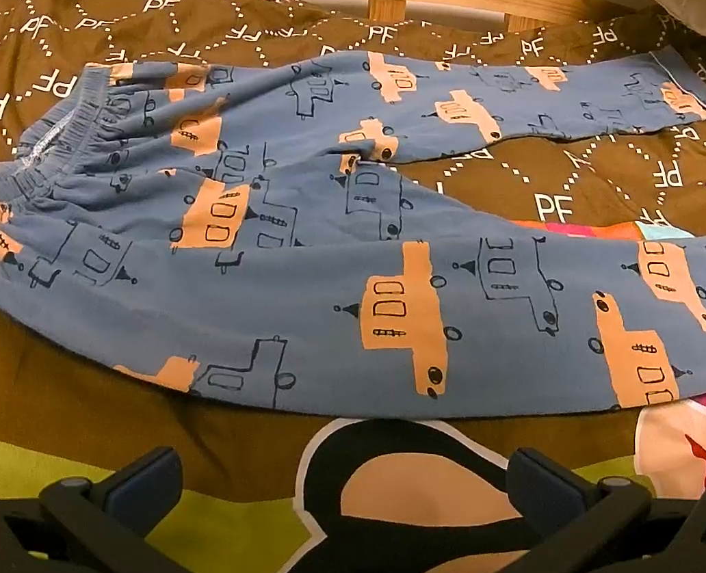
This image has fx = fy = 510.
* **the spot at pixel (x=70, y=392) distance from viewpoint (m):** 0.20
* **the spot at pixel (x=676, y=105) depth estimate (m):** 0.45
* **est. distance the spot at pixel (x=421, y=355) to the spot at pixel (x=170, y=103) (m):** 0.27
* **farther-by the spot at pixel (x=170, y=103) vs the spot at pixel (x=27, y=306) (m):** 0.15
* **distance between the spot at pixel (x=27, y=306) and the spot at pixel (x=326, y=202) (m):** 0.20
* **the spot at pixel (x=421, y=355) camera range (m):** 0.24
